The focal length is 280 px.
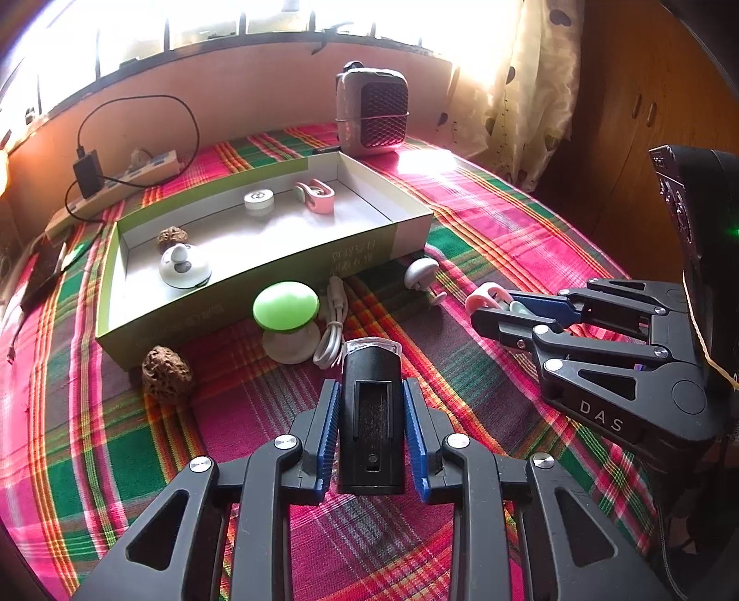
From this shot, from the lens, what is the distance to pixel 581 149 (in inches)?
24.38

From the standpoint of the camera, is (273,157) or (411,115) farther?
(411,115)

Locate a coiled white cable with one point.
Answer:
[334,324]

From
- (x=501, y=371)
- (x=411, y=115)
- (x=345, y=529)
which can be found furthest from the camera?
(x=411, y=115)

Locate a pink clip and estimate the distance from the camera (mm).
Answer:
[315,194], 235 mm

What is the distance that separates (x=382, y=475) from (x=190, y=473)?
6.5 cm

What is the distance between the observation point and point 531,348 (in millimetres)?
121

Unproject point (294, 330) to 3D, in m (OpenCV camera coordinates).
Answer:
(-0.035, 0.007, 0.129)

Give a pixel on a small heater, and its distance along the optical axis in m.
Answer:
[374, 109], 0.305 m

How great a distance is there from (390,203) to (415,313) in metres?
0.114

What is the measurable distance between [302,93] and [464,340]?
1.830 feet

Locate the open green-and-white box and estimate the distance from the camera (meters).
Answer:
[407,227], 0.194 meters

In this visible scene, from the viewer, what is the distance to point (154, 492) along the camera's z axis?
0.090 m

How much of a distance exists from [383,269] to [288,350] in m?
0.093

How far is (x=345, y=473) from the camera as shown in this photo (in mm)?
92

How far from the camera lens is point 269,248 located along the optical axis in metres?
0.209

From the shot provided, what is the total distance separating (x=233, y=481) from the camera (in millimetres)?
64

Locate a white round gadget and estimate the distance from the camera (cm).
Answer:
(185, 266), 16.3 cm

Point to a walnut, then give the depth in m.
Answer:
(166, 375), 0.109 m

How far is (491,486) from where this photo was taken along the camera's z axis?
0.190 feet

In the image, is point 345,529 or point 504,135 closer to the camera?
point 345,529

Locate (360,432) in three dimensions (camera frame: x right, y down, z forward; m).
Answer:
(-0.003, 0.044, 0.099)

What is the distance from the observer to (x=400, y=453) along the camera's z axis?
0.097 m
